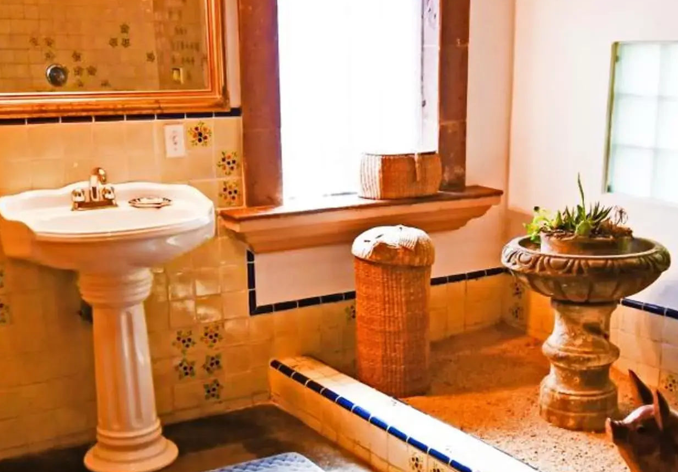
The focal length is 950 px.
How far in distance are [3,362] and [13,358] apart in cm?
4

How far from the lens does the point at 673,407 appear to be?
12.4ft

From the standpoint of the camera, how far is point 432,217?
4.33 meters

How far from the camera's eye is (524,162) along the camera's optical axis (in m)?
4.62

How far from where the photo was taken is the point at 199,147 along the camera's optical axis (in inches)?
150

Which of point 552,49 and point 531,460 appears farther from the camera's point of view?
point 552,49

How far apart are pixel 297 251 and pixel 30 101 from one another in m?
1.22

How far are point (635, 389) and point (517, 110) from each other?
2318 mm

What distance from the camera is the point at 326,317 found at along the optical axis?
4244mm

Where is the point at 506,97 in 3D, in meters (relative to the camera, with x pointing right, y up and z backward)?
(0.83, 0.67, -4.65)

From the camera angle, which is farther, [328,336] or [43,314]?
[328,336]

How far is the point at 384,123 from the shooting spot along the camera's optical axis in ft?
15.0

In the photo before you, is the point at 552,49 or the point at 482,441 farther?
the point at 552,49

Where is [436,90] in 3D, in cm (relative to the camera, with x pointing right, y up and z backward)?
(46, 66, -443)

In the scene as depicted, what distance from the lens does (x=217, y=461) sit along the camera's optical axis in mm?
3521

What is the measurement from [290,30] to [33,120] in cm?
126

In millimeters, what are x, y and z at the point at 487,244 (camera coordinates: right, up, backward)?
(748, -46, -4720)

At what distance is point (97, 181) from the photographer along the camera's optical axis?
3.50m

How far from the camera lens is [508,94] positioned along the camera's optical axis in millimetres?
4650

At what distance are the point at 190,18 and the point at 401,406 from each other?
5.45 feet

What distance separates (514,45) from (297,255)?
151 centimetres
